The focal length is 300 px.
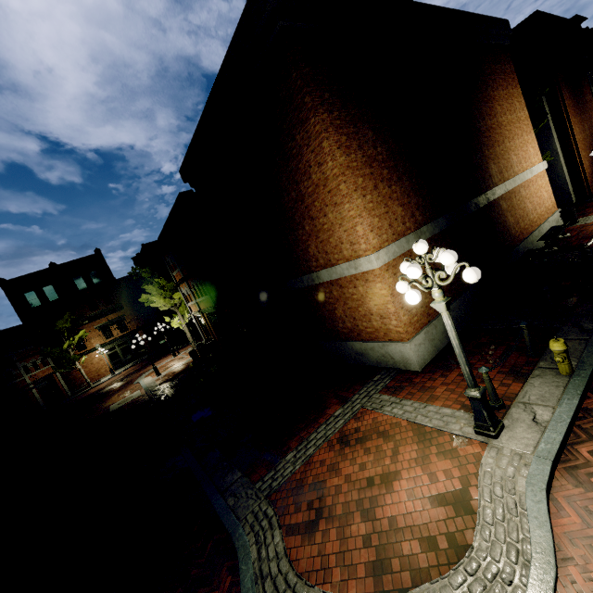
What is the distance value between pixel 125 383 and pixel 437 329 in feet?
94.5

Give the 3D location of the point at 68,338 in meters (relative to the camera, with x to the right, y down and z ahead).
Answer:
(-28.07, 5.18, 36.44)

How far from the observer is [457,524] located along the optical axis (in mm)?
4238

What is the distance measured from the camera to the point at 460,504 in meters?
4.46

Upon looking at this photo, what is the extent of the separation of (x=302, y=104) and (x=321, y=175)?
179cm

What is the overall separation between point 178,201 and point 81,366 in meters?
28.8

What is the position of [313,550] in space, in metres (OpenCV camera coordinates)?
(0.28, 4.09, 4.77)

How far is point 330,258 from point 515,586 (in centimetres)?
757

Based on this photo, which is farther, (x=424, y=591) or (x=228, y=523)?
(x=228, y=523)

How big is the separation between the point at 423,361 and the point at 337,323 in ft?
10.2

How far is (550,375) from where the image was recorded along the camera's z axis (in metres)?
6.01

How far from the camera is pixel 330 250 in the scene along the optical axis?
915 cm

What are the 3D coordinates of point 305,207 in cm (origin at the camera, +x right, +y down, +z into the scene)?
(27, -277, 919)

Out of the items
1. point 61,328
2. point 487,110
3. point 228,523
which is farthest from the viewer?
point 61,328

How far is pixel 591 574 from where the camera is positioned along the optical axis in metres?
3.23

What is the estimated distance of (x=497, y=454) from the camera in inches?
192

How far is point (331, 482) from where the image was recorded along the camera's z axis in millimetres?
5812

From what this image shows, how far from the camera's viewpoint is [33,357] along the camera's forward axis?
33531 mm

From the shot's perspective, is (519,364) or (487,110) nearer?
(519,364)

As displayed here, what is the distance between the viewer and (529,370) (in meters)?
6.46

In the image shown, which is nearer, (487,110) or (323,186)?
(323,186)

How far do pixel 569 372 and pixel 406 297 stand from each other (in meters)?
4.08

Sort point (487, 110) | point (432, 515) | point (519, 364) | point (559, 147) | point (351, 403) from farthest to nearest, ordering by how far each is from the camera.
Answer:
point (559, 147) > point (487, 110) > point (351, 403) > point (519, 364) > point (432, 515)
